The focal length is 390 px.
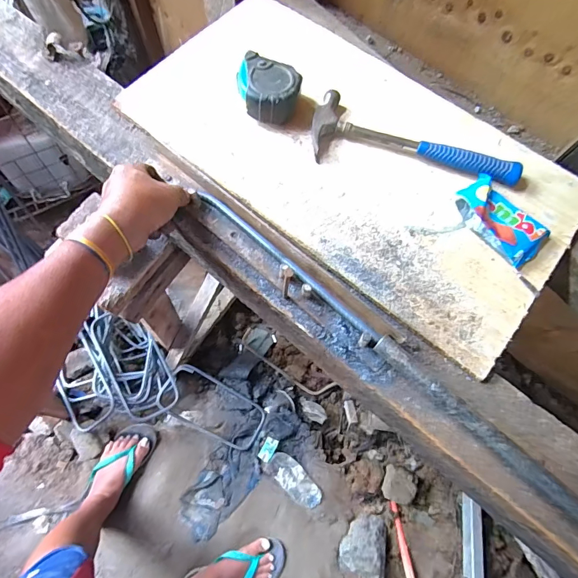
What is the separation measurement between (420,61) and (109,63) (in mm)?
1085

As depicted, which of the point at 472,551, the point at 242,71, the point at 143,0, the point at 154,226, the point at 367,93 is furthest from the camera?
the point at 143,0

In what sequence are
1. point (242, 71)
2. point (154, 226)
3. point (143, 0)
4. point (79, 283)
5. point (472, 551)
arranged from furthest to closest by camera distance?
point (143, 0) > point (472, 551) > point (242, 71) > point (154, 226) > point (79, 283)

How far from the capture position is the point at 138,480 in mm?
1065

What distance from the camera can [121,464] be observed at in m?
1.033

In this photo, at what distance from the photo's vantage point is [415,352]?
0.433 m

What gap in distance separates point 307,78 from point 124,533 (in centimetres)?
114.7

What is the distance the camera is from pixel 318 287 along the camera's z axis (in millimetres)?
437

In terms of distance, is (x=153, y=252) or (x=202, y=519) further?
(x=202, y=519)

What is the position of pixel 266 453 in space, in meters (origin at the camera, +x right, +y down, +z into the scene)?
(-0.063, 0.469, 1.120)

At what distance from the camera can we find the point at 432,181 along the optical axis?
0.502 metres

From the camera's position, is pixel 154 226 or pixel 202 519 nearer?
pixel 154 226

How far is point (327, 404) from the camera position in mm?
1268

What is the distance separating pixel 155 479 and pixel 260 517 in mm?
303

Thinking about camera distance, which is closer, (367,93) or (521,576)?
(367,93)

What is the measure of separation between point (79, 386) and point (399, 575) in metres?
1.012

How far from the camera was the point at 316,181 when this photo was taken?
1.623ft

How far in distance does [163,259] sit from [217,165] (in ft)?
0.631

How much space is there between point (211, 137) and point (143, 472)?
0.944m

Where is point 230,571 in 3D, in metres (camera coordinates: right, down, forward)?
(-0.147, 0.709, 0.985)

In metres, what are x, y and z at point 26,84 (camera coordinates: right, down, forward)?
(-0.368, -0.287, 0.550)

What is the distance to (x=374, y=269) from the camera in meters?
0.453

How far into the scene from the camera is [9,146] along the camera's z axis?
1.000 metres
